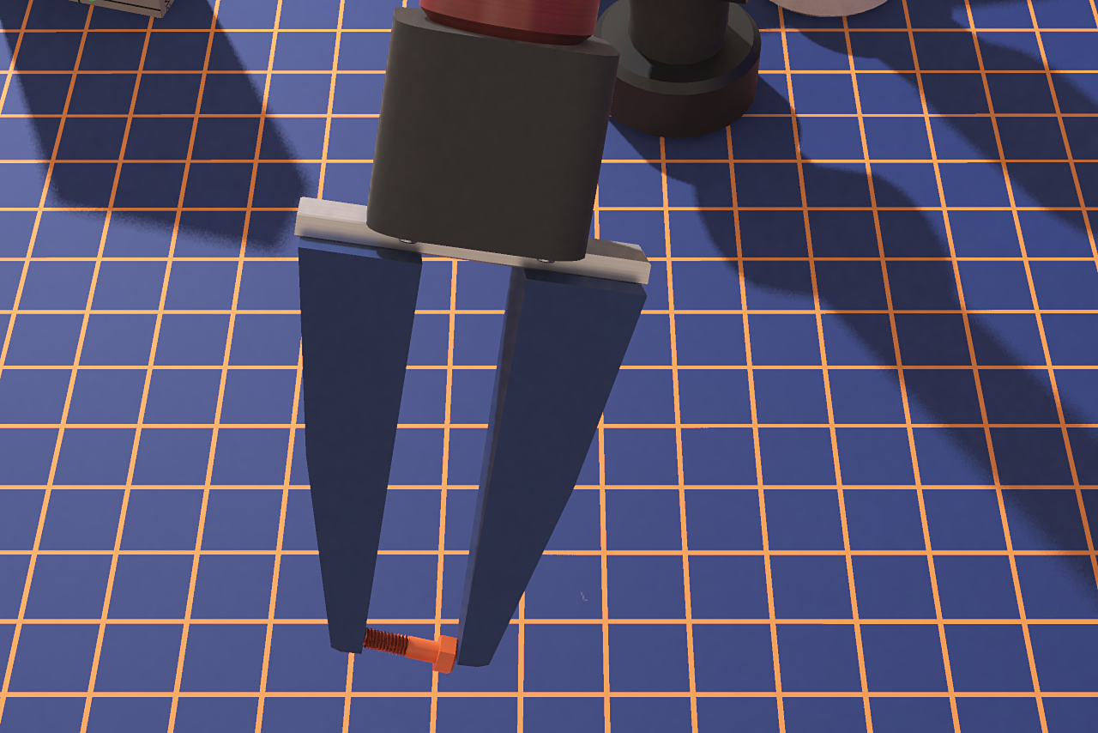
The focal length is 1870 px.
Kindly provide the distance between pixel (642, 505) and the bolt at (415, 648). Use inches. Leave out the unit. 10.8
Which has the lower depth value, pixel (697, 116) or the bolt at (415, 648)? bolt at (415, 648)
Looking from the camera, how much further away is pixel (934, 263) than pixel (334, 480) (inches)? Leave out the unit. 14.9
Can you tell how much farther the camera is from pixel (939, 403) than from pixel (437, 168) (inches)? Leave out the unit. 14.0
